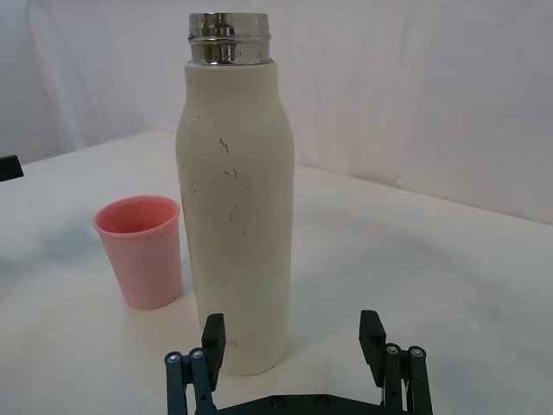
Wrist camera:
- How much length does the cup lid @ 140,250 have? Roughly is fine. Reply in plain English.
- Probably 10 cm.
- distance camera the thermos @ 234,208
Roughly is fine. Reply in plain English.
- About 18 cm.
- How far is the cup lid @ 140,250 away from the thermos @ 234,208? Roughly is fine. Reply in plain English.
- I'd say 12 cm.
